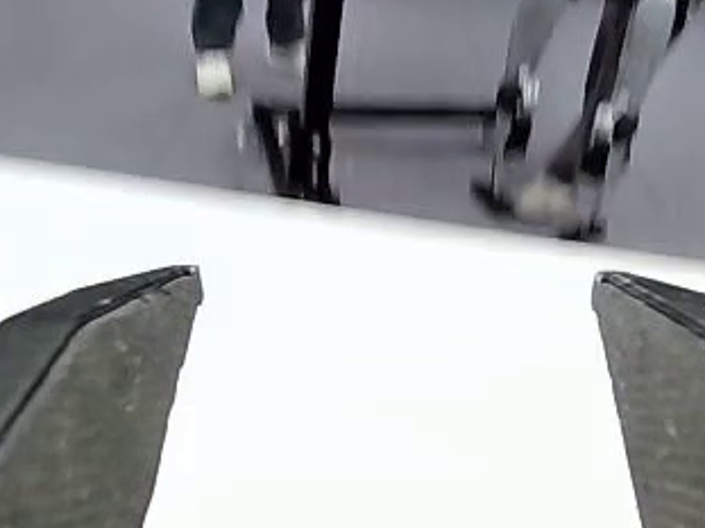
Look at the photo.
3D dist the spot at (82,322) to the spot at (112,375) (m)	0.007
the spot at (5,345) distance from lens (m)	0.071
the spot at (39,347) range from camera (m)	0.070
